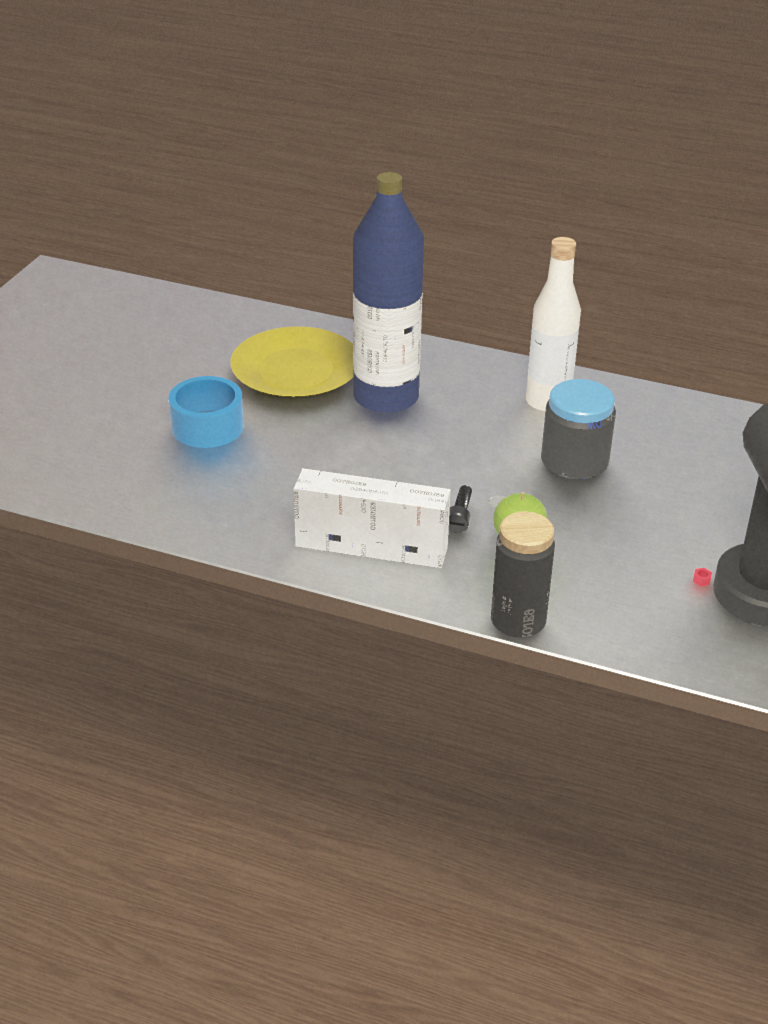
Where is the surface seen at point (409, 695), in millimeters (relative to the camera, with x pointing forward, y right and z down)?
(2597, 47, 335)

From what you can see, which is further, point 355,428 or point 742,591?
point 355,428

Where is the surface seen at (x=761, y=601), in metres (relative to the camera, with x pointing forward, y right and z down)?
(1.534, 0.407, 0.096)

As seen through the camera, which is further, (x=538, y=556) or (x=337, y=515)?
(x=337, y=515)

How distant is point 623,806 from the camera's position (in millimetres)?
2399

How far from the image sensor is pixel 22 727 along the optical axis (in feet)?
8.280

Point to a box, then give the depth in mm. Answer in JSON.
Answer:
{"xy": [371, 517], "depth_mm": 1600}

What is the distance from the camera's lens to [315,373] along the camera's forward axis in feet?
6.353

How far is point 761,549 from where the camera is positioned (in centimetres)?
152.3

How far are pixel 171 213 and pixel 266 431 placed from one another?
2.437 meters

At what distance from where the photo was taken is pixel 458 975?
213.9cm

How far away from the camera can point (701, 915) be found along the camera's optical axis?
2228mm

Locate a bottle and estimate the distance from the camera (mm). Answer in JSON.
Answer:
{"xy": [554, 327], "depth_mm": 1800}

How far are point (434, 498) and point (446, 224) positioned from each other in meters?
2.614

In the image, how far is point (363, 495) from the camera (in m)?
1.589

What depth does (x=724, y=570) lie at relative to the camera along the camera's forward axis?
5.163ft

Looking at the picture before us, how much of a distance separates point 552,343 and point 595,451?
0.554 feet

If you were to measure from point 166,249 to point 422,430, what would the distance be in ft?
7.469

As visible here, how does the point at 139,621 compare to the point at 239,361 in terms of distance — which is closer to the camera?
the point at 239,361
